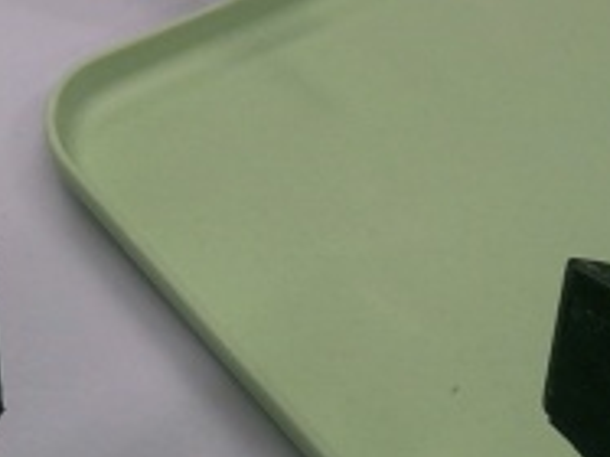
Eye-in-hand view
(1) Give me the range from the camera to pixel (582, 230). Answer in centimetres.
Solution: 23.1 centimetres
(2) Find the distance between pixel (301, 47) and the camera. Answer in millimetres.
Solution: 256 millimetres
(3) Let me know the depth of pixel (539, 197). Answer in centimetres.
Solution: 23.6 centimetres
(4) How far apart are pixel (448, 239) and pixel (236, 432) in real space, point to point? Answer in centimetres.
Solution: 8.9 centimetres
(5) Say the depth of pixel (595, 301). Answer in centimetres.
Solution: 9.6 centimetres
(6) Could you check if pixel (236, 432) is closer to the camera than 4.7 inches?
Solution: nope
